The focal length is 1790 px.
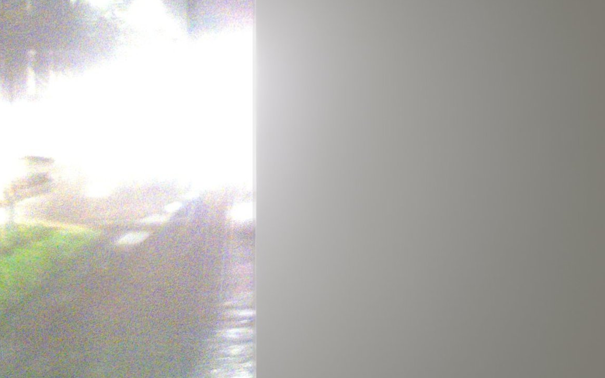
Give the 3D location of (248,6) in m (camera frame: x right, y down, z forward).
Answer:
(-1.28, -4.29, 42.15)

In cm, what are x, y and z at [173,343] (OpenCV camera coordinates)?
(-84, 100, 1172)

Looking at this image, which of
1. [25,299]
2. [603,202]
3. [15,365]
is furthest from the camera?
[603,202]

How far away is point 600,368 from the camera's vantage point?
10596 mm

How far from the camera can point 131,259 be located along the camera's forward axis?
17.6 metres

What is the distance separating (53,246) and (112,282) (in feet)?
2.75

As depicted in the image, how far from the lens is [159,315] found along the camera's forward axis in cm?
1308

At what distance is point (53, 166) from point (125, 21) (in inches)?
931

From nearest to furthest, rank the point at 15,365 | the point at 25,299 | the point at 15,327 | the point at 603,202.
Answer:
the point at 15,365
the point at 15,327
the point at 25,299
the point at 603,202

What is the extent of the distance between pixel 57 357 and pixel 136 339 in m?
0.97

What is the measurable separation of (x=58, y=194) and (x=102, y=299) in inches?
127

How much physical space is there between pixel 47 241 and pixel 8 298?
440 cm

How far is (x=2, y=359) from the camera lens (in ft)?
36.0

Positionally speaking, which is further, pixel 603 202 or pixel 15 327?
pixel 603 202

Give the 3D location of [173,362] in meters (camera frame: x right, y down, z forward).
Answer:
(-0.77, 1.03, 10.81)

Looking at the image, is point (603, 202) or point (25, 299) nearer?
point (25, 299)

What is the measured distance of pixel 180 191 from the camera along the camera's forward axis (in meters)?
42.1

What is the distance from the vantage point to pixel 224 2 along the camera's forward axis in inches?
1654

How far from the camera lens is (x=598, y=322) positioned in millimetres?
12918

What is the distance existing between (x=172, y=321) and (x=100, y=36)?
29.8 meters

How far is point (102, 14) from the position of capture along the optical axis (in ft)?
137

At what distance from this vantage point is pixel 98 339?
467 inches
